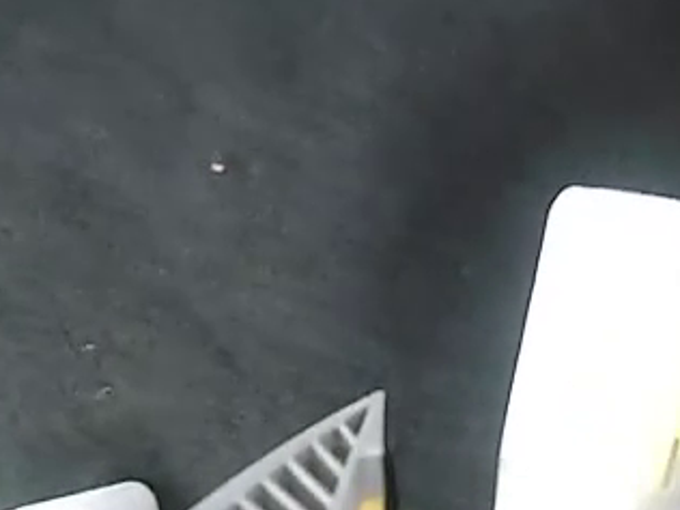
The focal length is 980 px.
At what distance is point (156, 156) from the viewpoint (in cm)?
16.5

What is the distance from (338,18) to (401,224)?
3.4 centimetres

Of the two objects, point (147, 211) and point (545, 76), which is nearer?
point (545, 76)

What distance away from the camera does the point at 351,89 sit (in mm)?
154

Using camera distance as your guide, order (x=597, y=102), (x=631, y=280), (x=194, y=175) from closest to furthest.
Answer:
(x=631, y=280)
(x=597, y=102)
(x=194, y=175)

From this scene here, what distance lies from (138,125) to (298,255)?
3.5cm

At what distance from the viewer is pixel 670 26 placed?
0.452ft

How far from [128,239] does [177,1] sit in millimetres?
40

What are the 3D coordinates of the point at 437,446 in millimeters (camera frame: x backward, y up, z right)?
(-150, -30, 15)

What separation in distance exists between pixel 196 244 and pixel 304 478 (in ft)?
0.211

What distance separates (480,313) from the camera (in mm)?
147

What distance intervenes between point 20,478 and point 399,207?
3.20 inches

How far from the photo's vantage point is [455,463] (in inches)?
5.86

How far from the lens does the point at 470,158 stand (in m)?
0.148

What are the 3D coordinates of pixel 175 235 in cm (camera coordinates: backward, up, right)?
(-16.4, 0.3, -2.7)

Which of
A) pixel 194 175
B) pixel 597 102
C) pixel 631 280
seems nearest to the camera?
pixel 631 280

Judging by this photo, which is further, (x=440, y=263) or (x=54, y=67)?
(x=54, y=67)

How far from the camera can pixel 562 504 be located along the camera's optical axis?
111mm

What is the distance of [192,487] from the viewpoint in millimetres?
163

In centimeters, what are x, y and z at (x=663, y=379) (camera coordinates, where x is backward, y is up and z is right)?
(-10.7, -1.4, 3.6)

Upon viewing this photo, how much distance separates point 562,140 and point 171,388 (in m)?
0.075

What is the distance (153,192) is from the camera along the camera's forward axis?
0.542 feet
